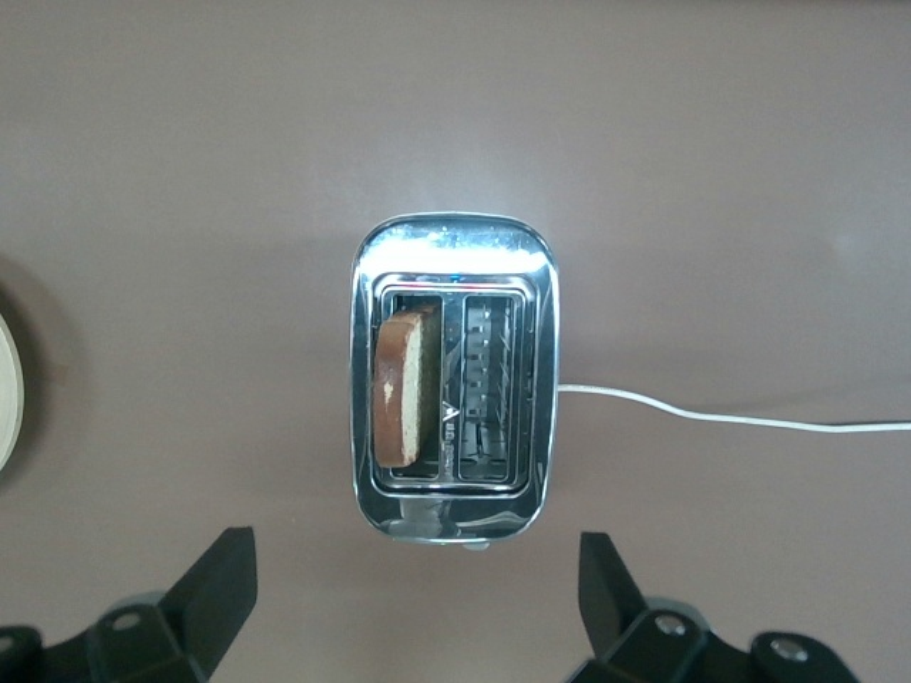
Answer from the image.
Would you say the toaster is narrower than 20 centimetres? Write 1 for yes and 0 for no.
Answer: 1
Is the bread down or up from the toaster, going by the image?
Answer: down
